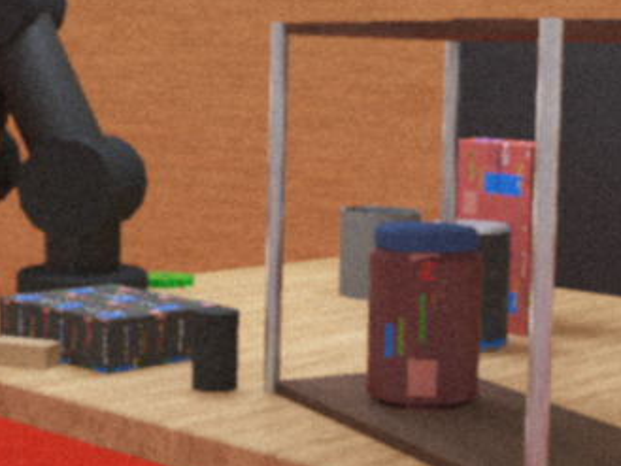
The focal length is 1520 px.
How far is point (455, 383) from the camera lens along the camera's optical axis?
1064mm

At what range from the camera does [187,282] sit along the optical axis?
5.480ft

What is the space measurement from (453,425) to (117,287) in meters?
0.446

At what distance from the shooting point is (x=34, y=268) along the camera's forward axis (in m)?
1.540

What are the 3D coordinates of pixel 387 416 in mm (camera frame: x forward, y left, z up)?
(1050, -53, -126)

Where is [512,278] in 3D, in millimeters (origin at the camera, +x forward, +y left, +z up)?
(1413, -188, -43)

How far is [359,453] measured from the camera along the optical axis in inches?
38.77

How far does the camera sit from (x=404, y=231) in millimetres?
1058

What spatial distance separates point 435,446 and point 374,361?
0.399 feet

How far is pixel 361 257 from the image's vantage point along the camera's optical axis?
1.600 m

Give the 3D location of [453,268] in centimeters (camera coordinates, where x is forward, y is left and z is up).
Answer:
(105.2, -9.9, -2.5)

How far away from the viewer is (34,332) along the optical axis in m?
1.277

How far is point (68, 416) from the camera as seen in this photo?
1.130 meters

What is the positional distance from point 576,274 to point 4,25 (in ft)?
2.773

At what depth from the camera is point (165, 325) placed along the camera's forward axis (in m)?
1.249
